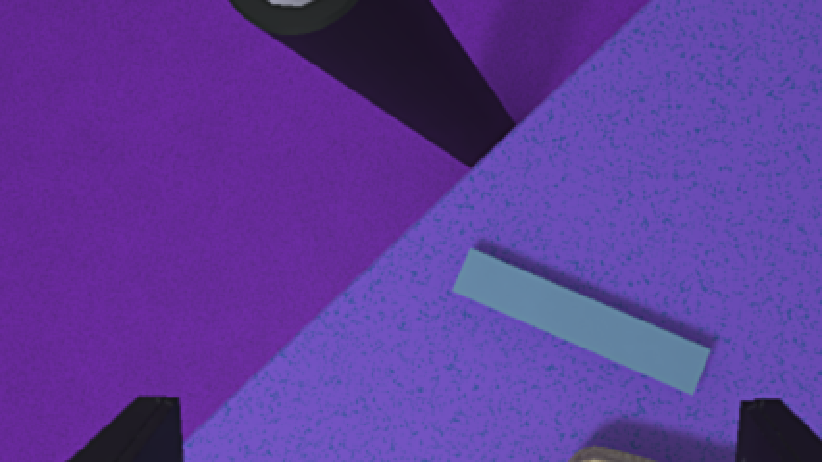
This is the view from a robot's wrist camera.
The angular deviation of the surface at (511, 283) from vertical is 90°.
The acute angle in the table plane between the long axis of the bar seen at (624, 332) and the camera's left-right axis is 23°.
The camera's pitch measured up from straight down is 14°.
